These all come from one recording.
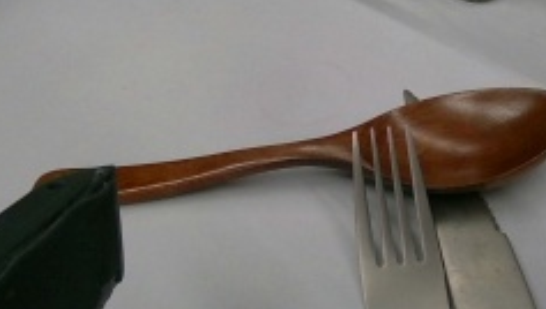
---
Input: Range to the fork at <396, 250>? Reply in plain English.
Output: It's 148 millimetres away.
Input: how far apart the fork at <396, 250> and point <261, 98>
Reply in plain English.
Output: roughly 88 millimetres
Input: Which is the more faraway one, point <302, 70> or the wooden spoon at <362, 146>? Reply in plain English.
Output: Point <302, 70> is the more distant one.
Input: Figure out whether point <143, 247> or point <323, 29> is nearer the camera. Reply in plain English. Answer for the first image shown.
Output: Should be point <143, 247>.
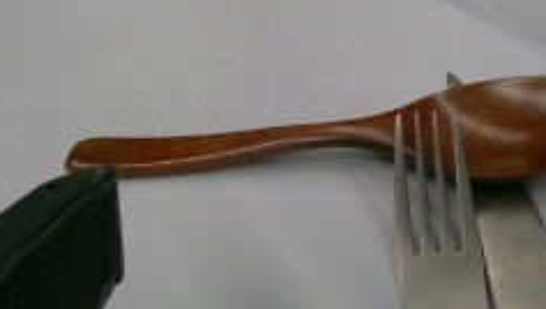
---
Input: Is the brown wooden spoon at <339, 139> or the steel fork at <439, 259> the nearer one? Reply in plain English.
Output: Going with the steel fork.
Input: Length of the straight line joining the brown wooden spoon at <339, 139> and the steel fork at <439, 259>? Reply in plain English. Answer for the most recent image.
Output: I'd say 48 millimetres.
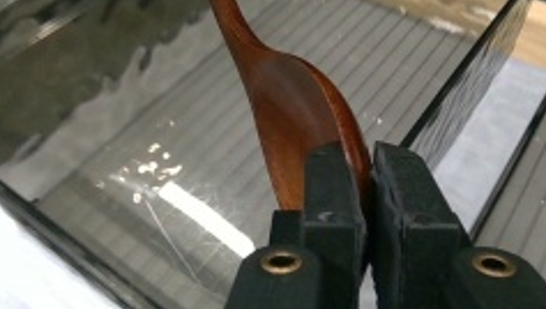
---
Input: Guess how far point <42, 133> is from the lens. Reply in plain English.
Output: That's 233 millimetres.
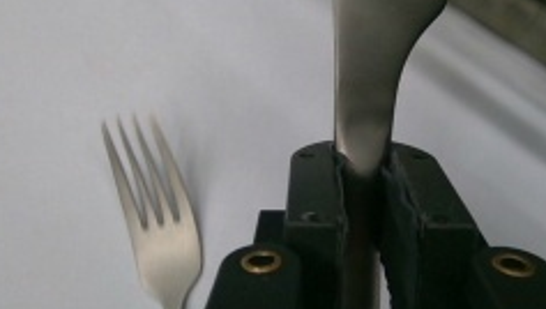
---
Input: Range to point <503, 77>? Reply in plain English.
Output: 175 millimetres from the camera.
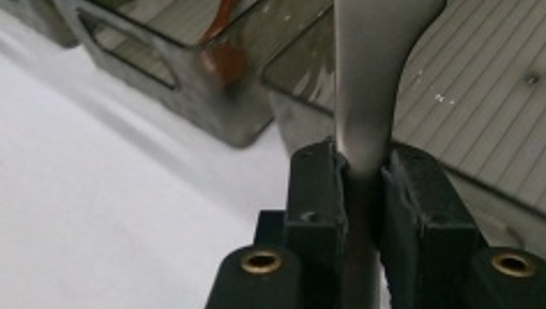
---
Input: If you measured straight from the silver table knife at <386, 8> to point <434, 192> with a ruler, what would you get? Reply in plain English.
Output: Estimated: 30 millimetres.
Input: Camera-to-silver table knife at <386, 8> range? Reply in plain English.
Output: Around 79 millimetres.
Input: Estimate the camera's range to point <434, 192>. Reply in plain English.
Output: Its depth is about 77 millimetres.
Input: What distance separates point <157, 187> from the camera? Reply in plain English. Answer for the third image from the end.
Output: 250 millimetres, roughly.
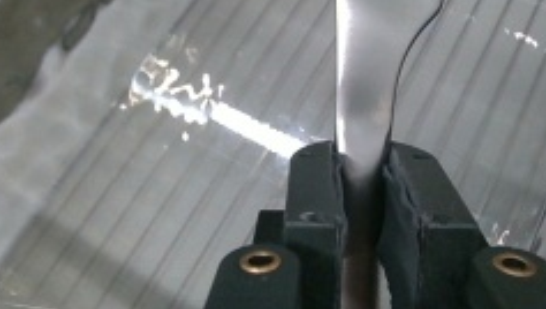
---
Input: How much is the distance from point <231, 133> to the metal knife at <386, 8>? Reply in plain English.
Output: Around 103 millimetres, point to point.
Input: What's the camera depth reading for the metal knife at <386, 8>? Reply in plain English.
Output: Roughly 81 millimetres from the viewpoint.
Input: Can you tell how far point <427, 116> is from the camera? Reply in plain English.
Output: Around 171 millimetres.
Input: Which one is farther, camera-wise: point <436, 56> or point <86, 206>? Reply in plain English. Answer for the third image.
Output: Point <436, 56>, it's more distant.
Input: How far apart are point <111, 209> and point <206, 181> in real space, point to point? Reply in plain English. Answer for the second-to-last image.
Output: About 54 millimetres, straight-line.
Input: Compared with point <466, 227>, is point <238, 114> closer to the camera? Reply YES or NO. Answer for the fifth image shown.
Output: NO
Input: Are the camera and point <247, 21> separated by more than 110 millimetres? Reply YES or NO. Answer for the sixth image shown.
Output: YES
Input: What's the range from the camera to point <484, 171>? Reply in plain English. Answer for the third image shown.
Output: Point <484, 171> sits about 242 millimetres away.
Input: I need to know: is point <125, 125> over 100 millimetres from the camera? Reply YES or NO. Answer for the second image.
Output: YES
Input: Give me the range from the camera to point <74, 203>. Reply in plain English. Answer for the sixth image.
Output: 175 millimetres from the camera.
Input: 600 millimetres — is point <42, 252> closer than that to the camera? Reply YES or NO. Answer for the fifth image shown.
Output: YES
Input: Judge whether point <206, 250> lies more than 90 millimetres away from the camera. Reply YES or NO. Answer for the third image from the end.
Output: YES
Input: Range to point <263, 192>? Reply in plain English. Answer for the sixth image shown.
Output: The camera is 168 millimetres from point <263, 192>.
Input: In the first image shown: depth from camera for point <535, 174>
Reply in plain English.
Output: Around 157 millimetres.
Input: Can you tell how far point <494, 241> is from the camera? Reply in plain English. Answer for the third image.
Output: Roughly 219 millimetres from the viewpoint.
